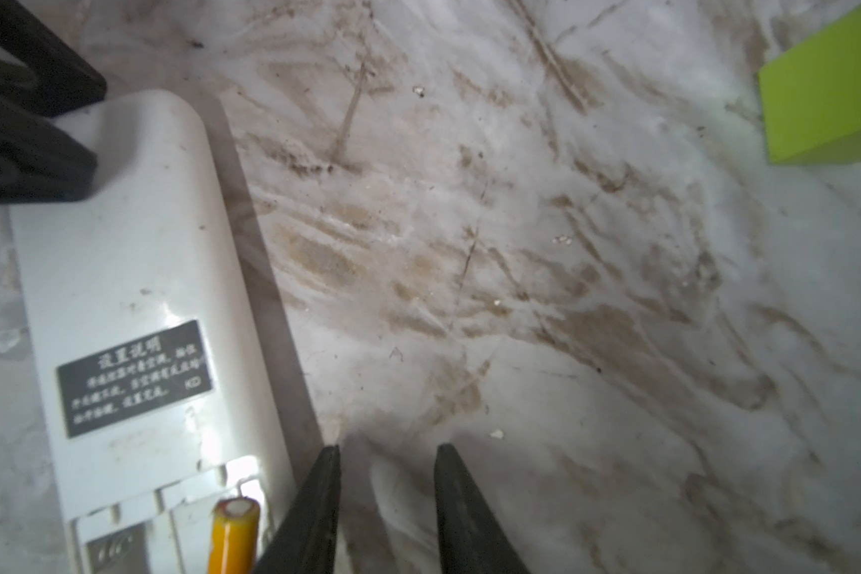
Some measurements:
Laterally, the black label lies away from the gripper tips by 6.0 cm left.
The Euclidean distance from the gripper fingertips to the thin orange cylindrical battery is 3.7 cm.
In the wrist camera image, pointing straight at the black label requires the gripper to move up.
